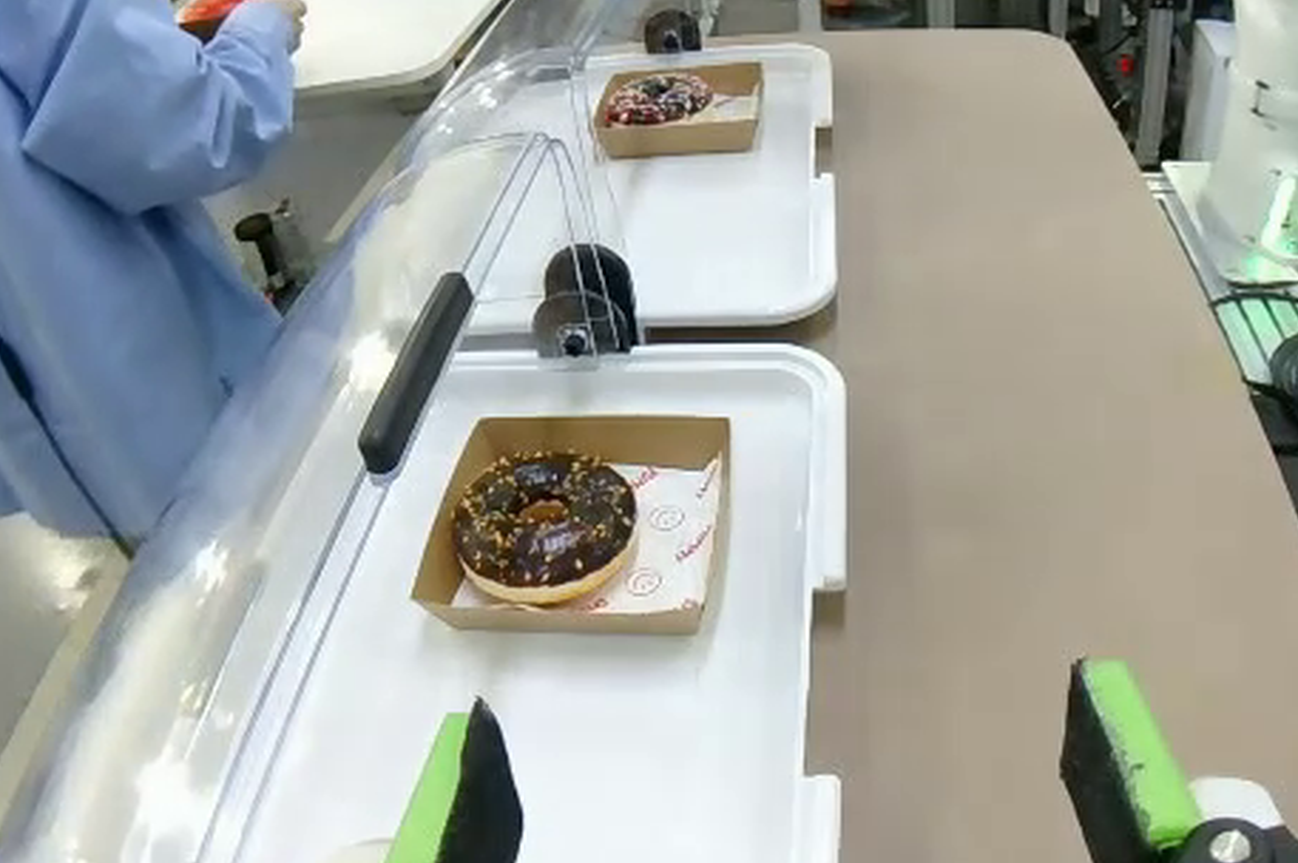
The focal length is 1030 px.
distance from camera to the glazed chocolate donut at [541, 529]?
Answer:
49.8 centimetres.
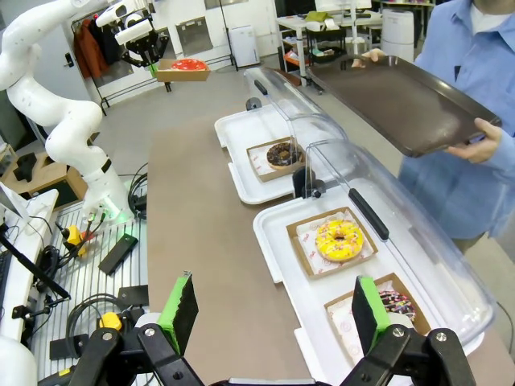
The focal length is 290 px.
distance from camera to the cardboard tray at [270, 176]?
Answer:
72.6 centimetres.
